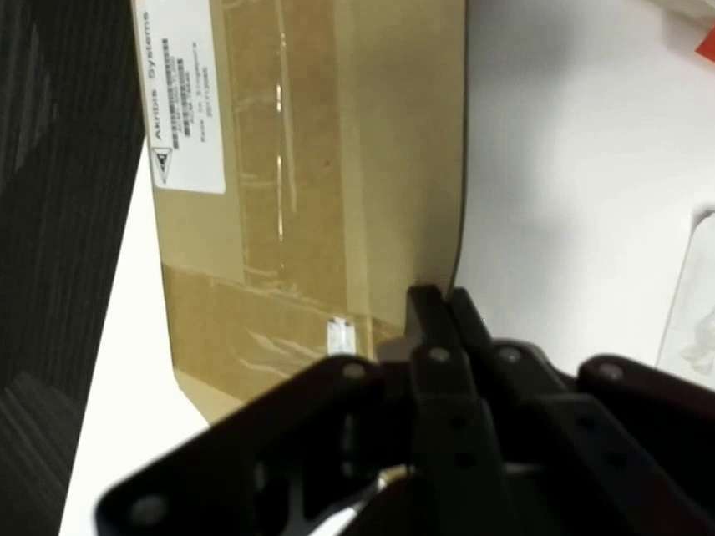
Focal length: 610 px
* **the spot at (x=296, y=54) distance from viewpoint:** 190mm
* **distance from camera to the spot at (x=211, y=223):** 234mm
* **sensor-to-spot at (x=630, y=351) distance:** 272mm
